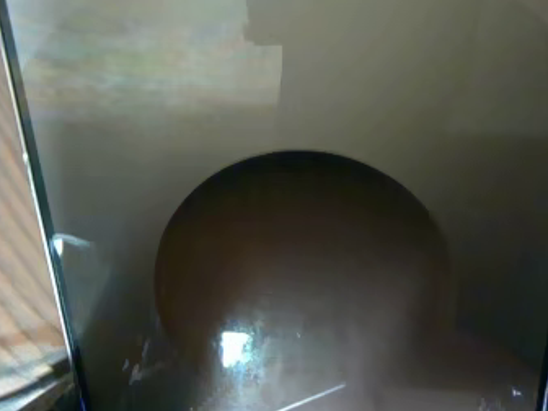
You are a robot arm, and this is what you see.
Operator: Please tell me the depth of the spot at x=13, y=70 as seen from the camera. Give it in cm.
Robot: 7.8
Operator: Which is further off, the spot at x=74, y=206 or the spot at x=35, y=248?
Robot: spot at x=35, y=248
Operator: Calculate the distance from the spot at x=74, y=206 to the spot at x=392, y=57. Give it in cm.
Robot: 5.2
Operator: From the viewpoint of this shot, is the spot at x=328, y=291 under 20cm away?
Robot: yes
